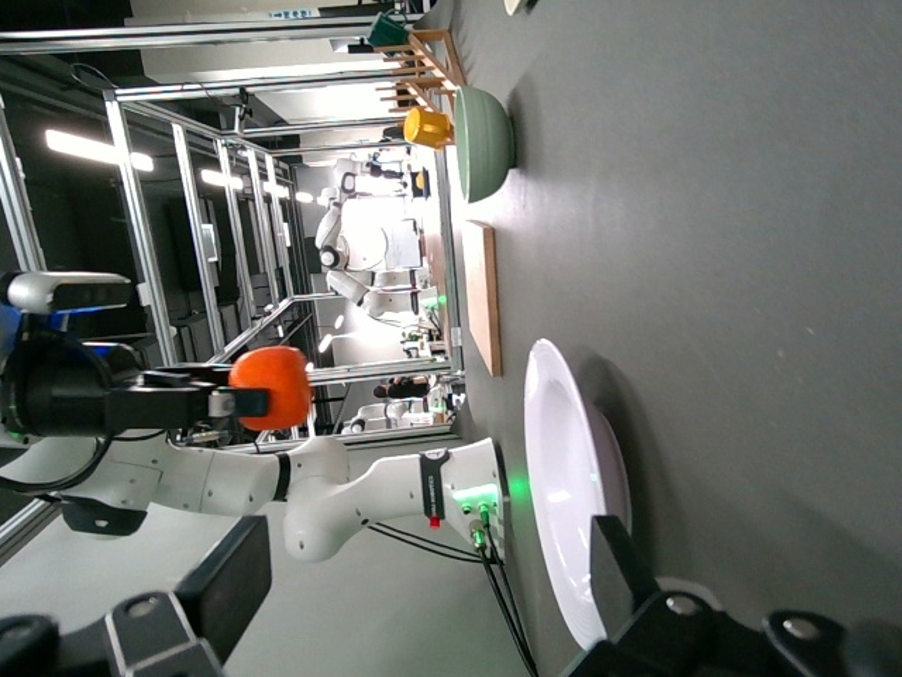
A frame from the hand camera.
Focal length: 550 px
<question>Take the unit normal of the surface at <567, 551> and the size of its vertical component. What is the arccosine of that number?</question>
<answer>33°</answer>
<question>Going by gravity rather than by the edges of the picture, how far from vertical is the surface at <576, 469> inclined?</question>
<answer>81°</answer>
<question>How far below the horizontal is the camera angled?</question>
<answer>4°</answer>
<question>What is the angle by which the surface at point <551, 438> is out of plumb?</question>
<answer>53°</answer>
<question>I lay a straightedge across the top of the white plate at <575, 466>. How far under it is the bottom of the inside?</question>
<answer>0.030 metres</answer>
